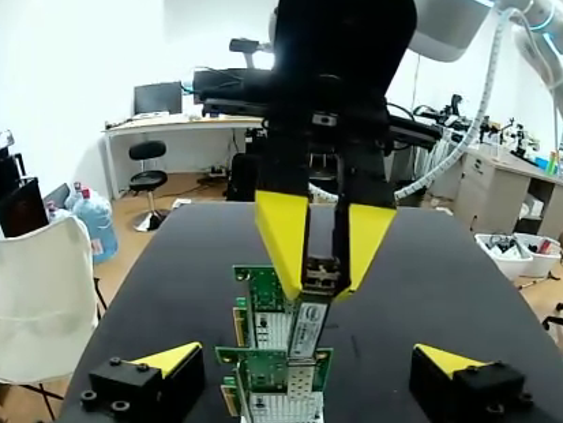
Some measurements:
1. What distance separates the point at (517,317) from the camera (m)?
0.32 meters.
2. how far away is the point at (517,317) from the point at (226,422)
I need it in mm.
451 millimeters.
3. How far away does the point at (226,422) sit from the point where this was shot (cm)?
22 centimeters.
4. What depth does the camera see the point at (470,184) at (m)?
1.72 meters.
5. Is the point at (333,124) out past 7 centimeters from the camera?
Yes.
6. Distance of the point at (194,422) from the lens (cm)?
22 centimeters.
